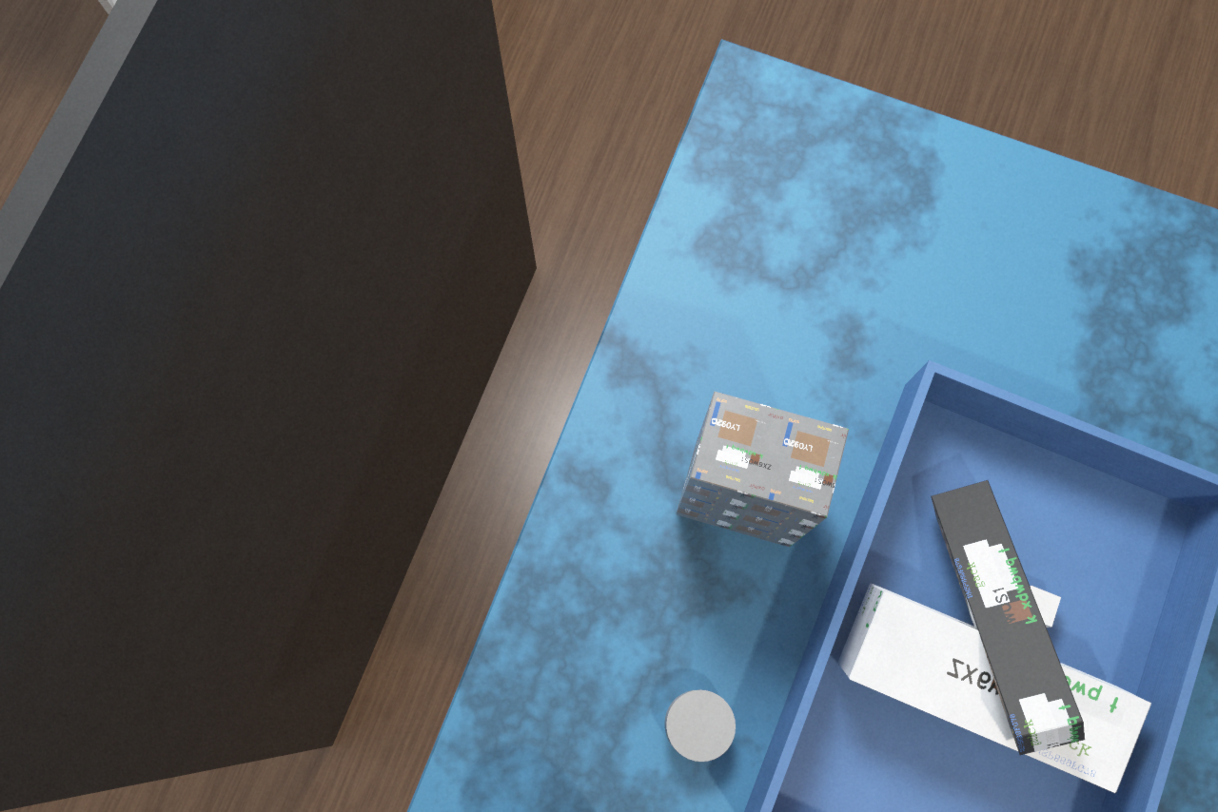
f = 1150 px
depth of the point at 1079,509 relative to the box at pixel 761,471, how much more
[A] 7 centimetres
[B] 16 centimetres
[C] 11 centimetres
B
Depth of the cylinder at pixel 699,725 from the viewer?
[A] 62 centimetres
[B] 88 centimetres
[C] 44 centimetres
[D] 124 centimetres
B
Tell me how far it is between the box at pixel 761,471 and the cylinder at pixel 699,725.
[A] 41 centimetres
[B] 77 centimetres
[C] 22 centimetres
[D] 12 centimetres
C
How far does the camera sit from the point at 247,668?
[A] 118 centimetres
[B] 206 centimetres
A
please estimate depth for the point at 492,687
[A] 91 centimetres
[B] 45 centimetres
A
